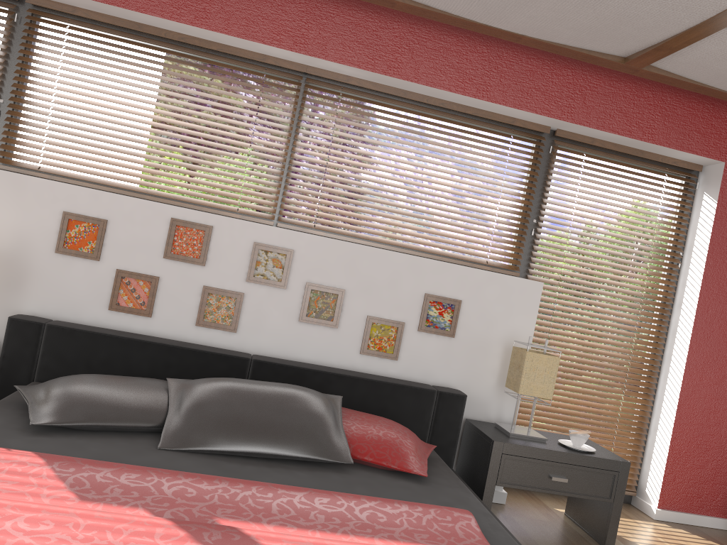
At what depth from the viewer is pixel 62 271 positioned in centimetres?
297

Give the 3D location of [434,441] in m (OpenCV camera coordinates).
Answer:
(0.35, 0.83, 3.10)

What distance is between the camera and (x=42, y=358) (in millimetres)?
2791

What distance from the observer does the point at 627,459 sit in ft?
12.4

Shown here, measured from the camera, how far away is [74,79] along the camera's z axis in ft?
10.5

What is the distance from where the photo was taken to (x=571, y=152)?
366cm

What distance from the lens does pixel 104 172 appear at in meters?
3.31

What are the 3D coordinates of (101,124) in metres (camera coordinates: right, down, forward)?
(-1.35, -0.76, 3.25)

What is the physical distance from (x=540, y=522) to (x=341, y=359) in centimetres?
130

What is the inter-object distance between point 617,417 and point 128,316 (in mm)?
2818

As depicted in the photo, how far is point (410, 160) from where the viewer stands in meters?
3.58

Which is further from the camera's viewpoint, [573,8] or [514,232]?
[514,232]

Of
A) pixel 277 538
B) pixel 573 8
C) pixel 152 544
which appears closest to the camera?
pixel 152 544

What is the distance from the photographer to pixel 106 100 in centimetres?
323

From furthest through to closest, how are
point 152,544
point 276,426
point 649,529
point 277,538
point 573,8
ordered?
point 649,529 → point 573,8 → point 276,426 → point 277,538 → point 152,544

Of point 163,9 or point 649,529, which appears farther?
point 649,529

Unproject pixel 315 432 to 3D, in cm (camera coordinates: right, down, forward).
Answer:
(-18, 61, 239)

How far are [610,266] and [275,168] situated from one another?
81.7 inches

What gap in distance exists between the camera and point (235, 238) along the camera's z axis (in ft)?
10.2

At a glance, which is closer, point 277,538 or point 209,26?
point 277,538

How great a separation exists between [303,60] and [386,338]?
60.0 inches

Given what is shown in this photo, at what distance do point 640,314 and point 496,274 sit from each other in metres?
1.07

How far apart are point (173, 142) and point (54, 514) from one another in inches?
87.9
